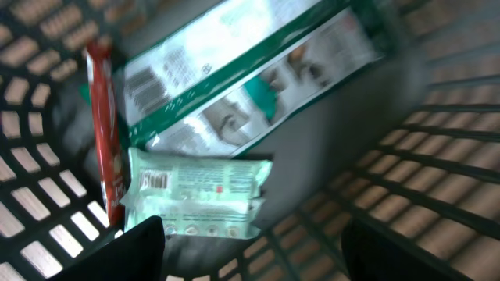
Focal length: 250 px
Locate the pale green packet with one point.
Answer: (195, 191)
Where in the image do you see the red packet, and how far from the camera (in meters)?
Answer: (105, 133), 0.228m
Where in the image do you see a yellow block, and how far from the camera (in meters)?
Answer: I can't tell, because I don't see any yellow block.
